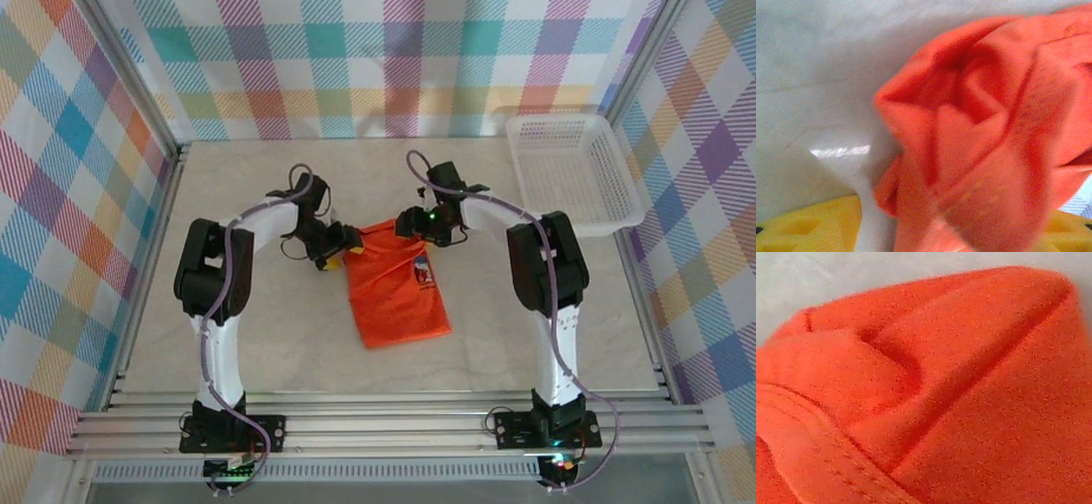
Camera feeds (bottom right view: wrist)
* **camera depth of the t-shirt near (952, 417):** 8.1 cm
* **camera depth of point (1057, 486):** 7.8 cm
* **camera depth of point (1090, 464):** 7.9 cm
